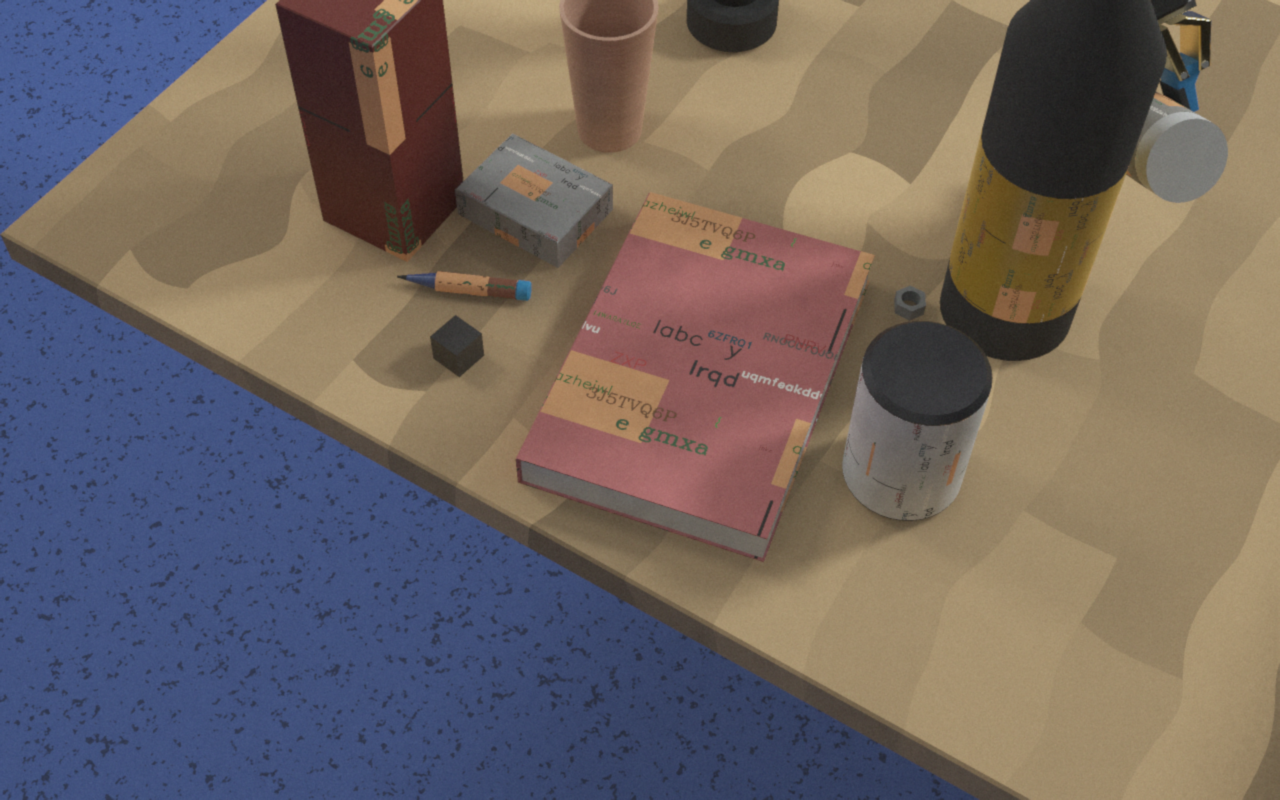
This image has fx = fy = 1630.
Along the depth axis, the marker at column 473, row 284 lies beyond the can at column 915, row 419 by 17.7 cm.
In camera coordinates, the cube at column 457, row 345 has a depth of 103.6 cm.
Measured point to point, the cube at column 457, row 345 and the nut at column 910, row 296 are 30.4 cm apart.
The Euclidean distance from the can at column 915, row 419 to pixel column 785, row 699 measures 79.1 cm.
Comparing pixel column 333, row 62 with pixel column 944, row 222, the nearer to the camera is pixel column 333, row 62.
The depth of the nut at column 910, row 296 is 108.8 cm.
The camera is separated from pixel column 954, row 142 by 117.8 cm.
